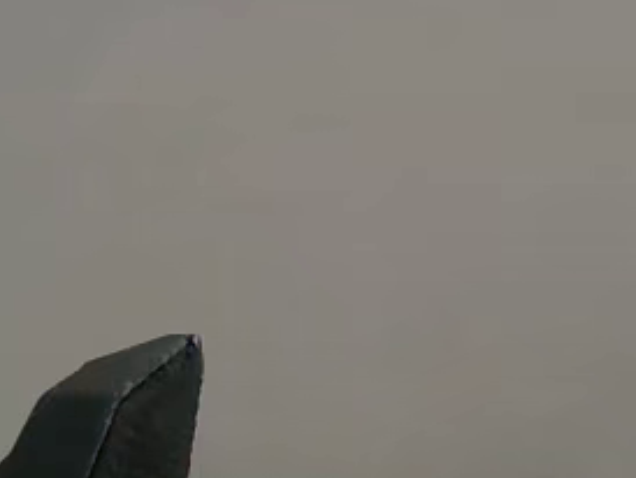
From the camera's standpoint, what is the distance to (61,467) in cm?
6.8

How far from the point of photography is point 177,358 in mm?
92

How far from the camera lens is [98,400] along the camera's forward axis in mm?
76

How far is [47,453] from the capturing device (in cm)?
7.0

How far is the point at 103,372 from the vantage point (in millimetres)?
84

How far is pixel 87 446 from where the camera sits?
70 mm

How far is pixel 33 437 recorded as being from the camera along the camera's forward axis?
7.2cm
